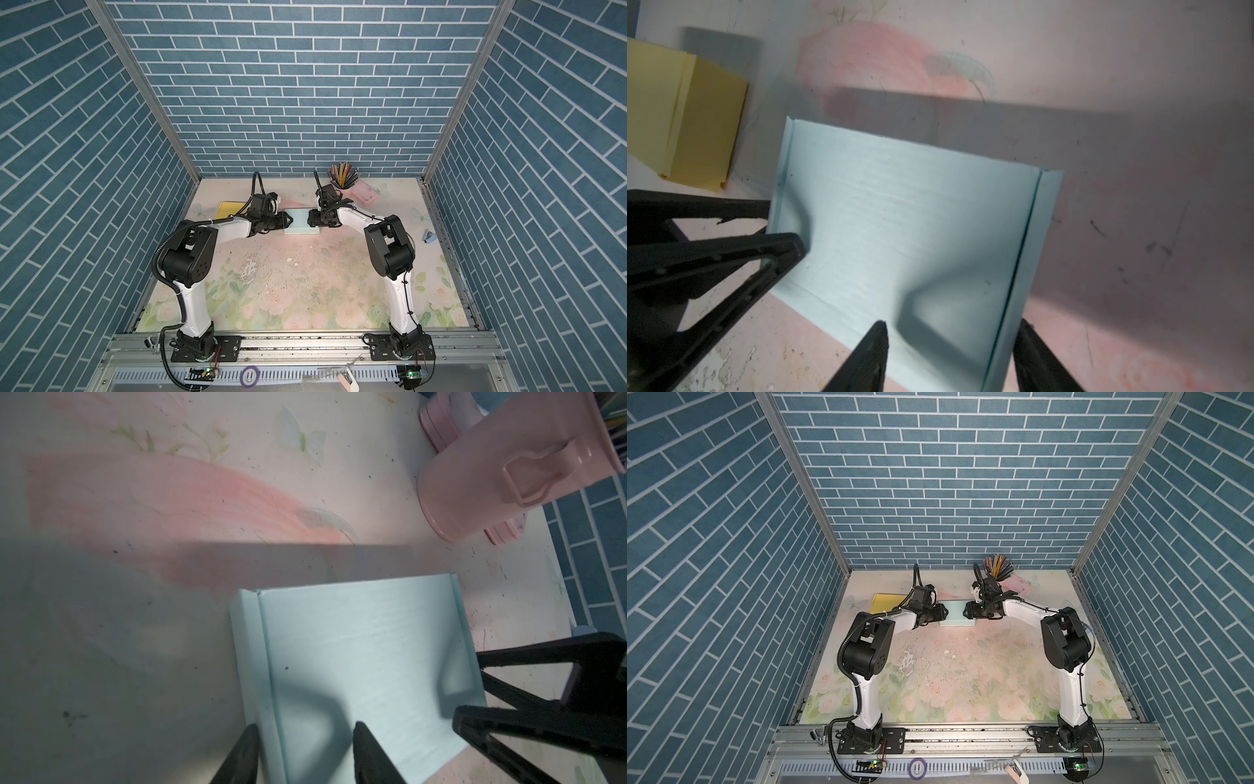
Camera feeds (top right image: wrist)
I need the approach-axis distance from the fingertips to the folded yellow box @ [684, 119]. About 0.141 m along the axis.
